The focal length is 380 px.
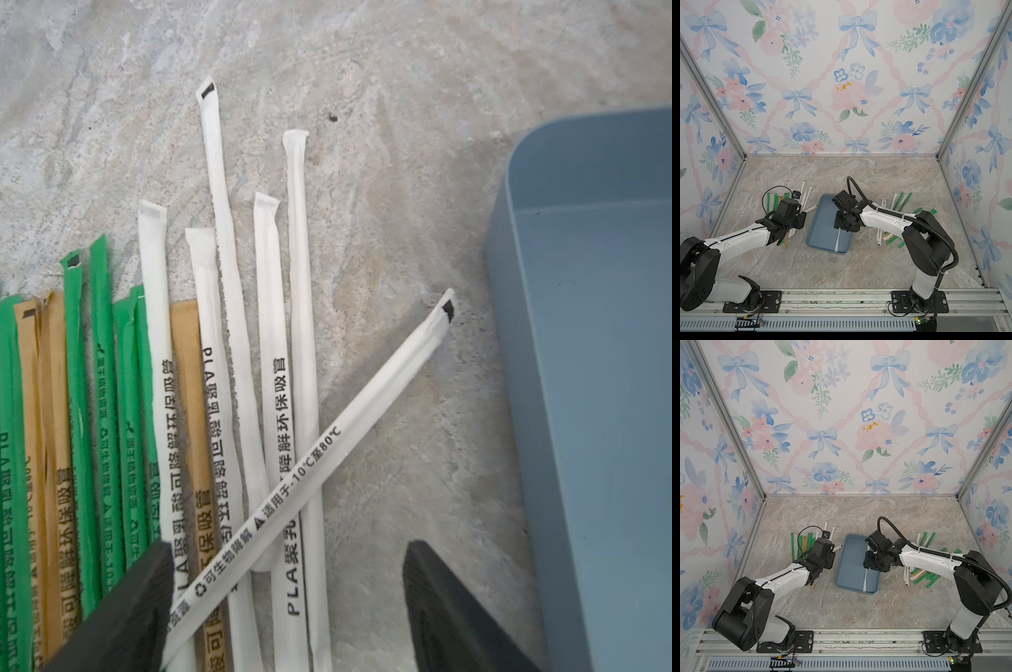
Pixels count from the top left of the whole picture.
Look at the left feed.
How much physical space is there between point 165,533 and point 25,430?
0.08 metres

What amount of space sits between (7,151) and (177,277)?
14.3 centimetres

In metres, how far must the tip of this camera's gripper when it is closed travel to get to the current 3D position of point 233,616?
0.07

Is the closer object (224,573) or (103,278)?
(224,573)

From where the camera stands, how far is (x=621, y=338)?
0.523 feet

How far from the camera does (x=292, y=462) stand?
0.15 metres

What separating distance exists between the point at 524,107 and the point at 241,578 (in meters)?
0.24

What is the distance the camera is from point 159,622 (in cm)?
8.0

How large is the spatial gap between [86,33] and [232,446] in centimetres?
27.2

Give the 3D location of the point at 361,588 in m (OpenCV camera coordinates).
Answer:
(0.008, 0.086, 0.137)

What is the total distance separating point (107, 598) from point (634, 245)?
0.21m

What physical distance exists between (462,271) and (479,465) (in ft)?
0.25

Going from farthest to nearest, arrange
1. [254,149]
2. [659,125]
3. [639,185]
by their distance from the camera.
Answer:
[254,149], [639,185], [659,125]

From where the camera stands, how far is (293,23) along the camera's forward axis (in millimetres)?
226

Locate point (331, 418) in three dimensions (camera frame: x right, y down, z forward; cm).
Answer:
(-0.3, 3.2, 15.7)

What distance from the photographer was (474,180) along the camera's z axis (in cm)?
18.9

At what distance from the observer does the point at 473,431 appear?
0.15 metres

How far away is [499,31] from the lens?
21.7 centimetres

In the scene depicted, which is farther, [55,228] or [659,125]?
[55,228]

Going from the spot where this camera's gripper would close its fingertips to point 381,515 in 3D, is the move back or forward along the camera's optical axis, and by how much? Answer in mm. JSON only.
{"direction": "forward", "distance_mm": 51}

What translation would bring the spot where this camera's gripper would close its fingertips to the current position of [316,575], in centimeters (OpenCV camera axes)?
(0.3, 3.1, 4.4)

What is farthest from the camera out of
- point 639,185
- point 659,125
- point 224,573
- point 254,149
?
point 254,149

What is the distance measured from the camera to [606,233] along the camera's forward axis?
0.570ft

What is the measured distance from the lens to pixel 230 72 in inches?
8.51

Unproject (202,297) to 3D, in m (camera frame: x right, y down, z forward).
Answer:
(-0.062, -0.016, 0.169)

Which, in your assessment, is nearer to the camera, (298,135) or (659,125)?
(659,125)

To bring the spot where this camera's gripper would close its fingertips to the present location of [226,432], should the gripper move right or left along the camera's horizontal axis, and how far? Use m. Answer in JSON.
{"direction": "left", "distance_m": 0.035}
